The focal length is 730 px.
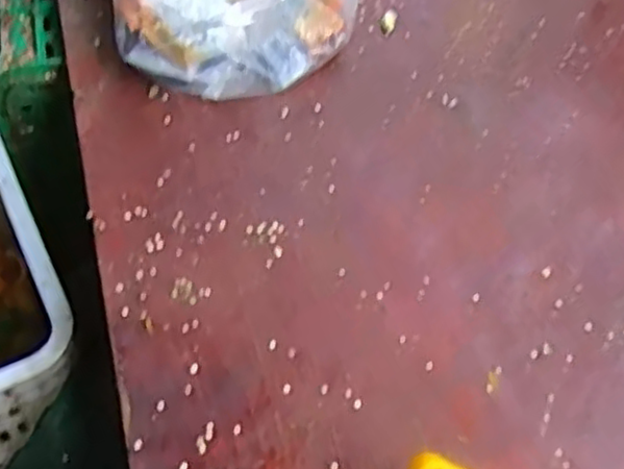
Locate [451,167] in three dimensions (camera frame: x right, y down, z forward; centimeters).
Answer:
(11.9, -5.8, 62.5)

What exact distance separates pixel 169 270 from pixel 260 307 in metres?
0.076

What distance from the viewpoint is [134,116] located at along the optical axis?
2.114 feet

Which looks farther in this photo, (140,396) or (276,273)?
(276,273)

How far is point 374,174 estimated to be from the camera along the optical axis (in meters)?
0.617

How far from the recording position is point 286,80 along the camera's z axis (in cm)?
67.5

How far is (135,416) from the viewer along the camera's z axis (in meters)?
0.477

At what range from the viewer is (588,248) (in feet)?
1.873

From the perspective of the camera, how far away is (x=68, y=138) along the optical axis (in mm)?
751

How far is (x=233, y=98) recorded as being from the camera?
66.0cm

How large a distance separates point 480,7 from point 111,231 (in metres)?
0.470

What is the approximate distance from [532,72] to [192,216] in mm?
372

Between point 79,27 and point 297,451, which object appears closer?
point 297,451

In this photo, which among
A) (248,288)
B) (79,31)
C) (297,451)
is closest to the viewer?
(297,451)

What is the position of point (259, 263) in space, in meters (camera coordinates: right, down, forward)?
(-0.039, 0.021, 0.552)

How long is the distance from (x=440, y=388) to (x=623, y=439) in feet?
0.393

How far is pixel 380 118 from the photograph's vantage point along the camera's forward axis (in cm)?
65.7

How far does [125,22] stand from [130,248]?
9.00 inches

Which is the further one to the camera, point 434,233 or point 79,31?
point 79,31

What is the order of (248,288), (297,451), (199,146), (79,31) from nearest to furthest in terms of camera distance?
(297,451) → (248,288) → (199,146) → (79,31)

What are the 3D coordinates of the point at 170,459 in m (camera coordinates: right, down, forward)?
(-0.087, 0.138, 0.460)

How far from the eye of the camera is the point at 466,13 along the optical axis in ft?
2.535

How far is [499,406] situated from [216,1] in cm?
43.2
